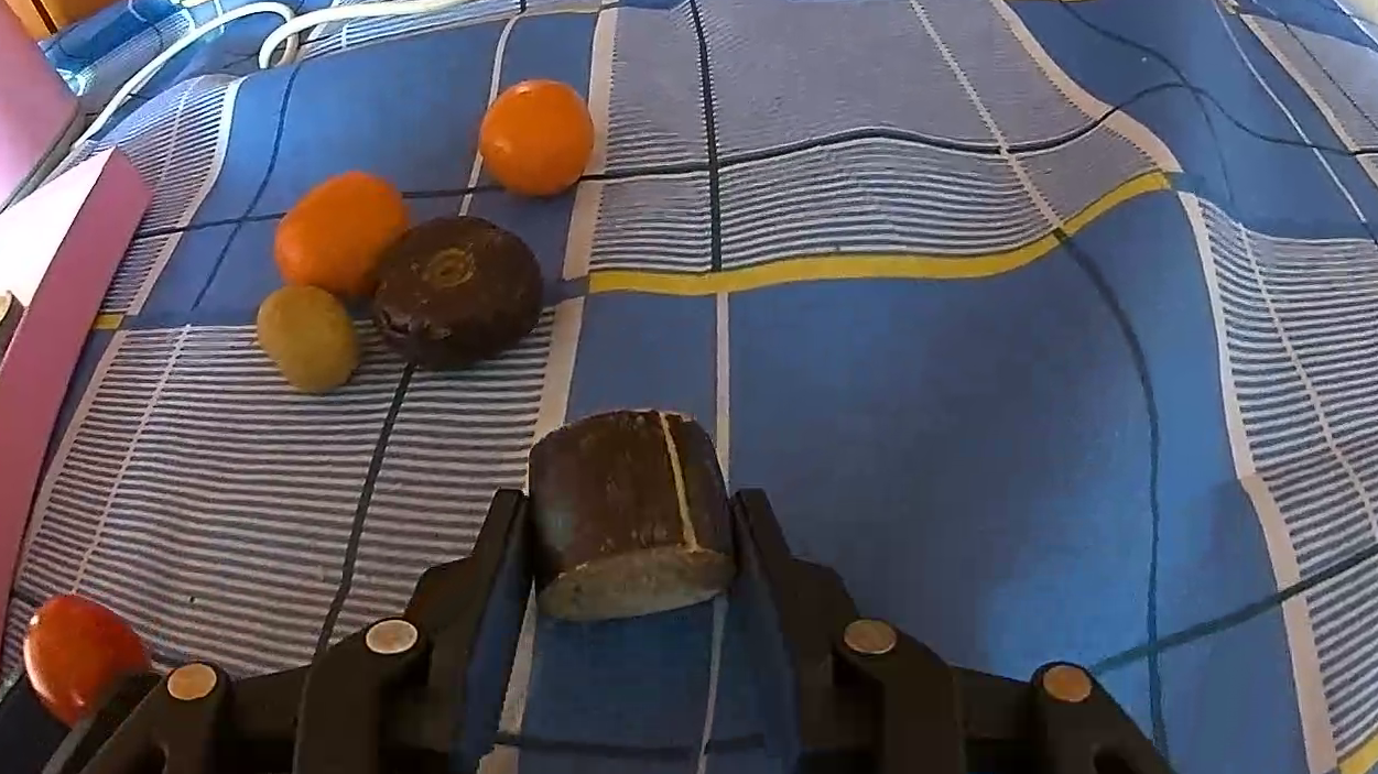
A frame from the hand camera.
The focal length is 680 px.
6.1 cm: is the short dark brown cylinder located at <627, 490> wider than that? no
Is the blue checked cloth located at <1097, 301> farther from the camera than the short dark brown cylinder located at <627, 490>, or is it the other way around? the blue checked cloth
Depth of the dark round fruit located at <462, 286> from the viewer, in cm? 15.8 cm
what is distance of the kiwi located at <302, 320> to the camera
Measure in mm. 157 mm
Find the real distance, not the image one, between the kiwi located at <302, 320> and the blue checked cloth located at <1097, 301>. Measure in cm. 19.7 cm
